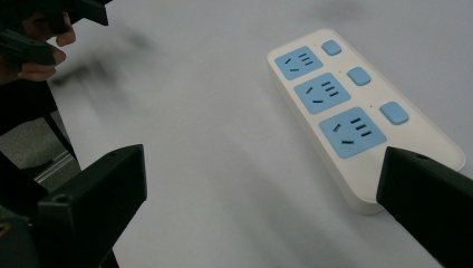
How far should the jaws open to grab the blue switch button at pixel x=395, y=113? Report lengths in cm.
1.7 cm
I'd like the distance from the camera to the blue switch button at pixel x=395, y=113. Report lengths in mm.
164 mm
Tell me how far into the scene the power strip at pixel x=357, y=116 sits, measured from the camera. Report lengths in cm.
17.3 cm
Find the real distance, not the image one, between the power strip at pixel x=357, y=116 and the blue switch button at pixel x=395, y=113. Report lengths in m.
0.023 m
